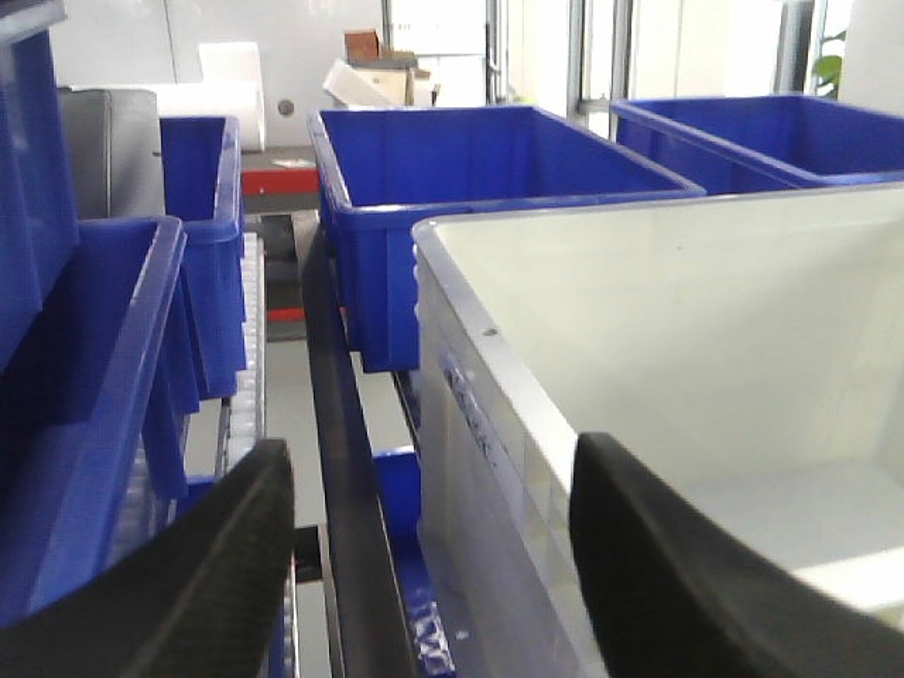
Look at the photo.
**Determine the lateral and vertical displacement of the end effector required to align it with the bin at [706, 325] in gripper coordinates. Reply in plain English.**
To center the bin at [706, 325] on the tool axis, the gripper moves 187 mm right and 112 mm down.

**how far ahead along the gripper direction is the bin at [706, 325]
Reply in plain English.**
In the pointing direction, the distance still to close between the jaws and the bin at [706, 325] is 329 mm.

